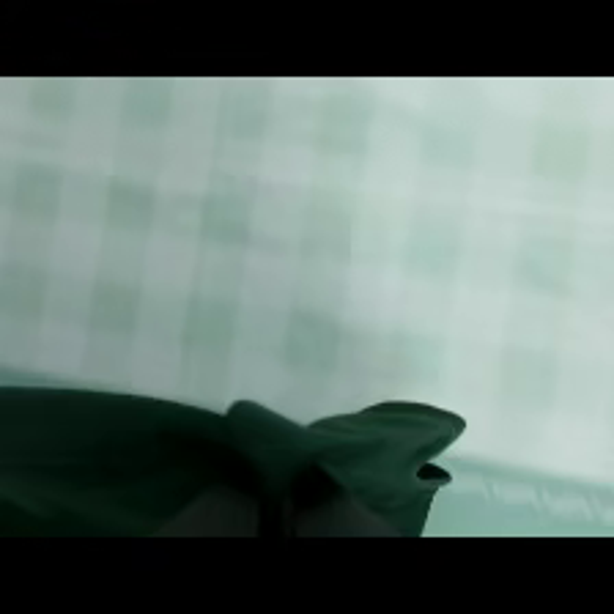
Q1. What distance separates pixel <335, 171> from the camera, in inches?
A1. Approximately 19.3 inches

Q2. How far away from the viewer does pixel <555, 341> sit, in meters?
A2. Approximately 0.463 meters

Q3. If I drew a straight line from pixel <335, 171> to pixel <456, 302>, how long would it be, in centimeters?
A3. Approximately 13.8 centimeters

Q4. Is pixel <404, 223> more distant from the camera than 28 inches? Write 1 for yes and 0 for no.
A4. 0

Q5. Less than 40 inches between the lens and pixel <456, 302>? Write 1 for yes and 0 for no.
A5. 1

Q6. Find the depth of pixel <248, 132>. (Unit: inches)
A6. Approximately 19.7 inches

